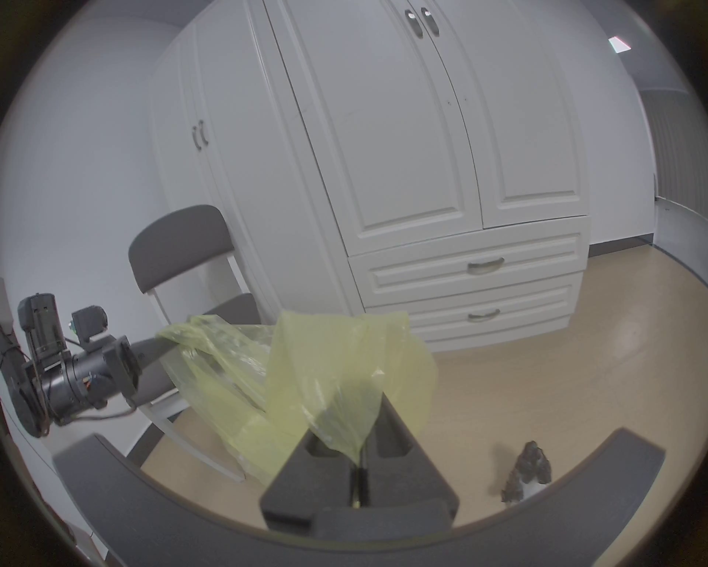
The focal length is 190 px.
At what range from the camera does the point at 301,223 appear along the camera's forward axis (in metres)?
0.564

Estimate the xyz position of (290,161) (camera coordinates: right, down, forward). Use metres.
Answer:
(-0.181, -0.350, 0.479)

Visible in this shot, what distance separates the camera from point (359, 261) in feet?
1.889

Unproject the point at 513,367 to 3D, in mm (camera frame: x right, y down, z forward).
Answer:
(537, 280, 498)

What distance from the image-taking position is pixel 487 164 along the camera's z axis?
0.372m

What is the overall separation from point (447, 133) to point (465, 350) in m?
0.706

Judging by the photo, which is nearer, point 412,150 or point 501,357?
point 412,150

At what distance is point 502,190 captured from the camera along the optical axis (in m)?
0.390

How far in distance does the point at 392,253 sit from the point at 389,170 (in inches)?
8.82

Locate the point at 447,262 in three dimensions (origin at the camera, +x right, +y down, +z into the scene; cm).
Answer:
(26.7, -6.2, 51.1)

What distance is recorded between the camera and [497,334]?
0.585 m

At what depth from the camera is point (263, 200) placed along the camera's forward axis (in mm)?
553

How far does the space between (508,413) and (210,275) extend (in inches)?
49.32

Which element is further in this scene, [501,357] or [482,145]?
[501,357]

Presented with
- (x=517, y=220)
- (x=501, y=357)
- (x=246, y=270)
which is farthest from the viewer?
(x=246, y=270)

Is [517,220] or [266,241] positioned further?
[266,241]

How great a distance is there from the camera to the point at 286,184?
51.4 cm

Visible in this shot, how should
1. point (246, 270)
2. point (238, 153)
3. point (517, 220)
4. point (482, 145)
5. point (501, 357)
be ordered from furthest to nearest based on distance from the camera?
point (246, 270)
point (501, 357)
point (238, 153)
point (517, 220)
point (482, 145)

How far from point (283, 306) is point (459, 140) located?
0.804 meters

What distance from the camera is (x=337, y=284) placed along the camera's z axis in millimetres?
635

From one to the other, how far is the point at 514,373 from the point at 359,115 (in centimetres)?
88.7

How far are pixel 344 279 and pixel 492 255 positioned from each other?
0.452 metres

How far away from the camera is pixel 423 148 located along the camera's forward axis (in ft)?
1.305
